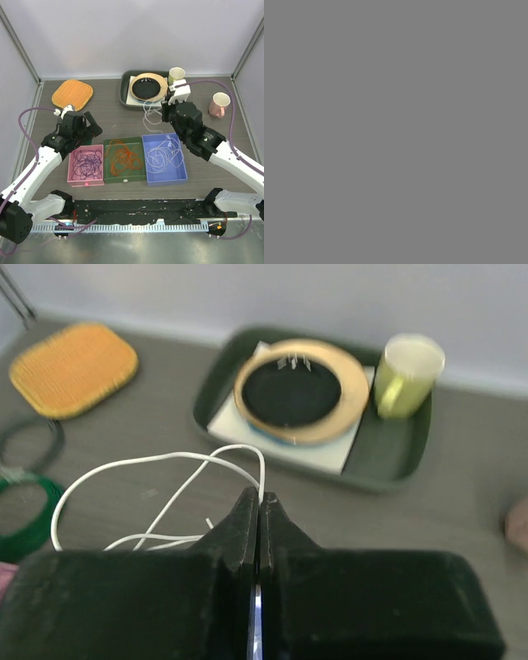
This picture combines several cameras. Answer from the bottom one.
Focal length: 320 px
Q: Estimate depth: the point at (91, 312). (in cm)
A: Looks like 69.1 centimetres.
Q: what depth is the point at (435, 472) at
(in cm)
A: Maybe 48.7 centimetres.
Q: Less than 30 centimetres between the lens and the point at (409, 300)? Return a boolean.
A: false
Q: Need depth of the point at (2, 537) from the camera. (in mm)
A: 446 millimetres or so.
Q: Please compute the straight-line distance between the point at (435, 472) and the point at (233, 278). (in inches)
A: It's about 17.8 inches.
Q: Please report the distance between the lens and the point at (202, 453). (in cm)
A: Maybe 51.2 centimetres.
